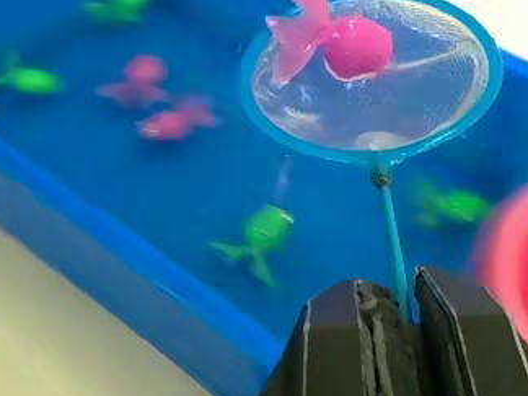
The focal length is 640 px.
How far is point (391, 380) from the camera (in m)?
0.068
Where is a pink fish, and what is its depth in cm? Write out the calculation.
Pixel: (331, 35)
Endpoints: (269, 24), (370, 19)
Size in pixels = sqrt((370 - 269)^2 + (24 - 19)^2) = 101 px
Real size ≈ 3.1 cm
Distance = focal length * real size / size in pixels = 640 * 3.1 / 101 = 19.6 cm
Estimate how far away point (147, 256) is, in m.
0.195
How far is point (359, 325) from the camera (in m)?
0.074
